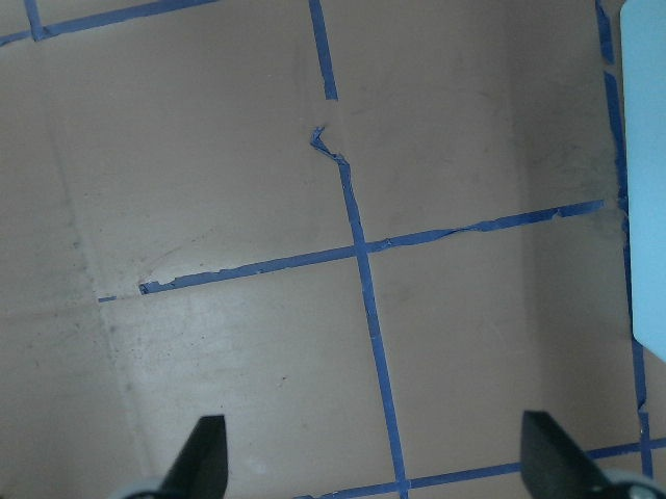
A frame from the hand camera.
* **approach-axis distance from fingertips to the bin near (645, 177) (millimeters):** 248
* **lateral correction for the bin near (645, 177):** right
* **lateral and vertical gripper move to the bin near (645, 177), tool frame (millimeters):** right: 246 and up: 96
